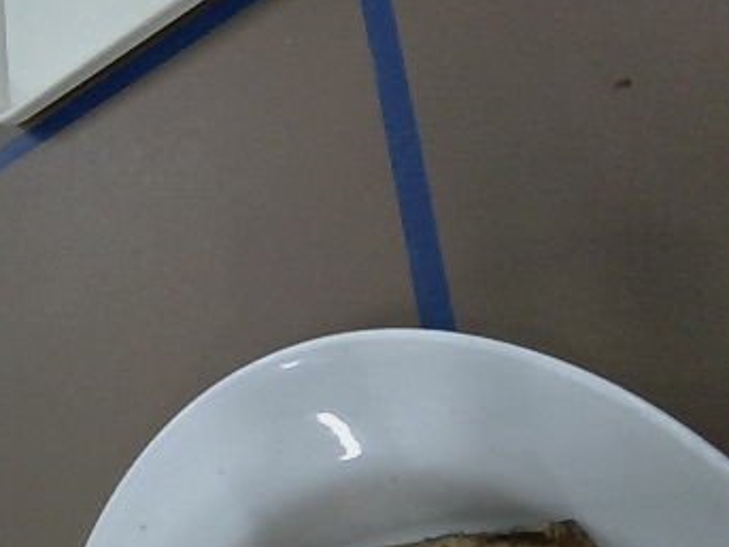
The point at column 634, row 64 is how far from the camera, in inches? Maybe 9.6 inches.
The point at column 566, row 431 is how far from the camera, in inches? Maybe 7.9 inches.
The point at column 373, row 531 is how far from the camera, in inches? Maybe 9.5 inches.
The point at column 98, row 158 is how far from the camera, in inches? Maybe 14.2 inches.
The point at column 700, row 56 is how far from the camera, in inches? Maybe 9.2 inches.
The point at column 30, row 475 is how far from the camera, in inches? Maybe 13.9 inches.
